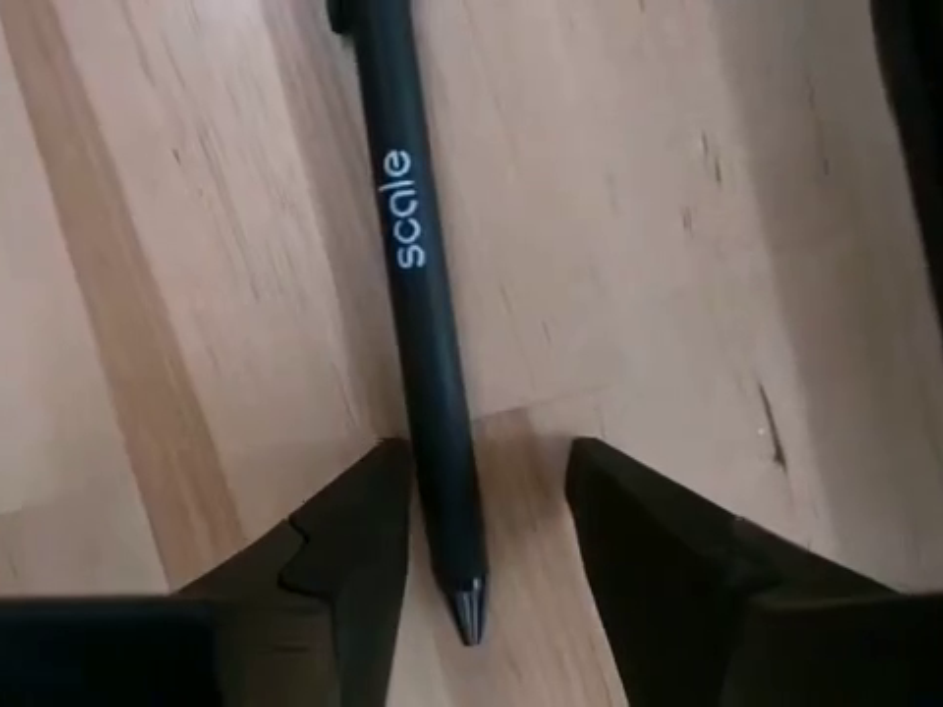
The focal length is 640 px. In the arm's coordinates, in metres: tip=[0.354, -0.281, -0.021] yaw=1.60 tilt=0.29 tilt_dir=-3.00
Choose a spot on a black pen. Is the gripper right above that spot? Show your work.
Black pen: pixel (421, 323)
Where the gripper would land: (503, 462)
Offset right in the picture ≈ -0.013 m
Offset up in the picture ≈ 0.023 m
Picture right, in the arm's axes = (cos(yaw), sin(yaw)) = (cos(1.60), sin(1.60)) = (-0.029, 1.000)
Picture up, in the arm's axes = (-sin(yaw), cos(yaw)) = (-1.000, -0.029)
Move = offset right · picture right + offset up · picture up = -0.013 · (-0.029, 1.000) + 0.023 · (-1.000, -0.029) = (-0.023, -0.014) m
New position = tip + move = (0.354, -0.281) + (-0.023, -0.014) = (0.331, -0.295) m
Length of the move = √((-0.023)² + (-0.014)²) = 0.027 m
Lined up (within 0.02 m)? 0.027 ≥ 0.02, so no
